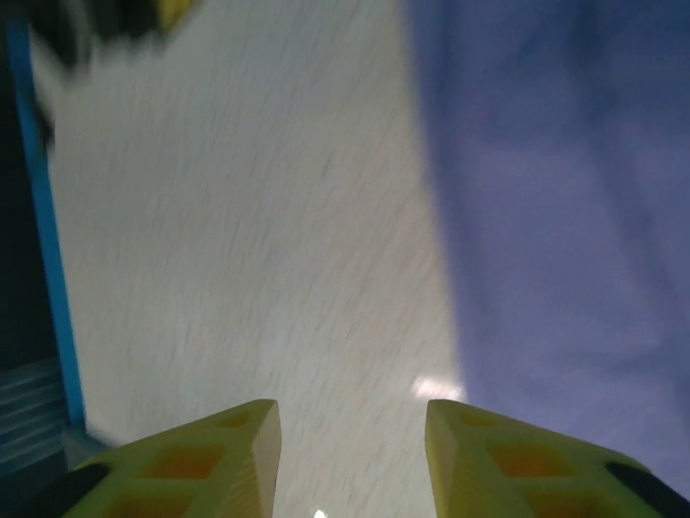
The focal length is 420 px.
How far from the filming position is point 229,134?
30.3 cm

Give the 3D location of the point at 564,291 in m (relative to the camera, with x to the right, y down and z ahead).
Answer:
(0.102, 0.013, 0.196)

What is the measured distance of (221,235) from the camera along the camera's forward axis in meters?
0.33

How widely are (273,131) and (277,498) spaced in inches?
11.12

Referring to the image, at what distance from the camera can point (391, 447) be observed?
26.6 cm

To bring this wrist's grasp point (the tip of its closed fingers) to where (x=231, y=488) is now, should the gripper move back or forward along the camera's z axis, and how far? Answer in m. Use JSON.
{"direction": "back", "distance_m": 0.034}

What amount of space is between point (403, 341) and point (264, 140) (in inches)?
6.33

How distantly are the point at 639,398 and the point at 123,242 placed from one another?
41.8cm

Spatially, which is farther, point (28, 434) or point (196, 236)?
point (28, 434)

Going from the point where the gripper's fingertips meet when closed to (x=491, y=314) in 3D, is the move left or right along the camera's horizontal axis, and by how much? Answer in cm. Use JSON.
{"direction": "right", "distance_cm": 7.3}

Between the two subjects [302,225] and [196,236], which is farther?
[196,236]

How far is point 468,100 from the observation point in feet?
0.68

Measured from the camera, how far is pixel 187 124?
327mm

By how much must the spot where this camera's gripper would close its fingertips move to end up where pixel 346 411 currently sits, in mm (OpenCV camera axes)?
(-1, 65, 190)

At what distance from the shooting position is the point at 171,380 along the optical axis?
1.300 ft

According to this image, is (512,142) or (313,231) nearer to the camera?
(512,142)

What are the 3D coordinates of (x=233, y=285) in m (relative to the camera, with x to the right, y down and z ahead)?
(-0.087, 0.017, 0.326)

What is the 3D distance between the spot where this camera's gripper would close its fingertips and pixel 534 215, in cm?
14.9

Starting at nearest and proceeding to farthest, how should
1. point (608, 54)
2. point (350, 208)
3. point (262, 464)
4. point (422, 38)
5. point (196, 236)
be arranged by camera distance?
point (262, 464) → point (608, 54) → point (422, 38) → point (350, 208) → point (196, 236)

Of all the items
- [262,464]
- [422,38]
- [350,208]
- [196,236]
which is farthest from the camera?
[196,236]

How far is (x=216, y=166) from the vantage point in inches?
12.44

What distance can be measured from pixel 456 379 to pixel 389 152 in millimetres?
131

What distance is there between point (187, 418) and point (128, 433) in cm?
12.9

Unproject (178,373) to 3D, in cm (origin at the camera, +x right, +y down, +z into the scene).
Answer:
(-15.6, 10.2, 38.9)

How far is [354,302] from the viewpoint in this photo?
265 millimetres

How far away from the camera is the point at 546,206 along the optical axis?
0.641 ft

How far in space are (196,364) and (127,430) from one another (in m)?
0.17
